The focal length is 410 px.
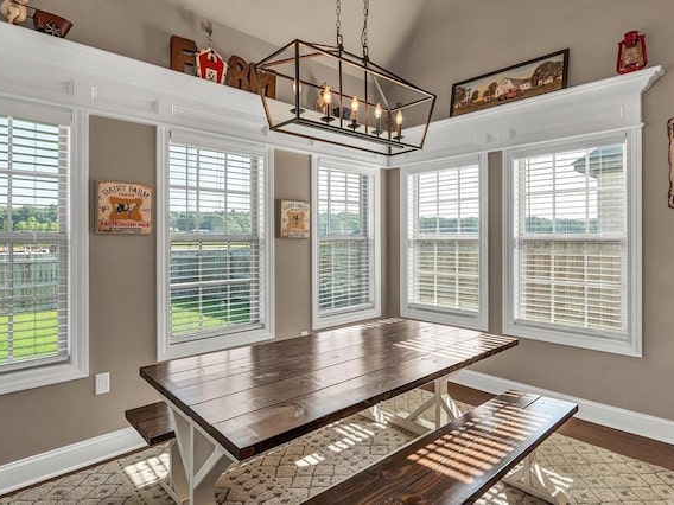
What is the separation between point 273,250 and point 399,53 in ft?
8.68

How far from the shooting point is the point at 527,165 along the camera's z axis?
3.74m

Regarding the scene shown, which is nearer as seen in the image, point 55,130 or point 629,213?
point 55,130

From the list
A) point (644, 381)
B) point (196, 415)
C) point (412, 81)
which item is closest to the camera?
point (196, 415)

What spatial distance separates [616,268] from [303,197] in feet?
8.73

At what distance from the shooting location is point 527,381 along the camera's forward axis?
3.73 m

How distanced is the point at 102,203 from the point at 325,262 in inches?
84.6

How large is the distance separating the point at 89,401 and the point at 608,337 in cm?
382

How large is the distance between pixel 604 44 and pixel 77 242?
4.08m

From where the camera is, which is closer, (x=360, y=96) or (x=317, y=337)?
(x=317, y=337)

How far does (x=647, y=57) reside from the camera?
10.0ft

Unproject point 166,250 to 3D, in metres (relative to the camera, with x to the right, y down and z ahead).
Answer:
(-1.26, -0.01, 3.04)

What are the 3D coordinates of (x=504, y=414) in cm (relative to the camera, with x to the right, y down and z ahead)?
(94, 90, 234)

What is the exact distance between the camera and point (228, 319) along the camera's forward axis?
137 inches

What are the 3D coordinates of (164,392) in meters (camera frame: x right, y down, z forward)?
(-0.77, 0.63, 1.84)

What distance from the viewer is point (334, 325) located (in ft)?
13.9

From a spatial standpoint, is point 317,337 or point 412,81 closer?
point 317,337

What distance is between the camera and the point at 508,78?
378 centimetres

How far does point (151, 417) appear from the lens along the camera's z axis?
88.2 inches

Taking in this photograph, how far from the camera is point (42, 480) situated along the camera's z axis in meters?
2.46

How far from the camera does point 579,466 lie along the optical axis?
2675 mm

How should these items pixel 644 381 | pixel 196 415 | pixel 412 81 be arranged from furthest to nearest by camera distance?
pixel 412 81, pixel 644 381, pixel 196 415

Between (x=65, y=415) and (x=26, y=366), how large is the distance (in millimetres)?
395
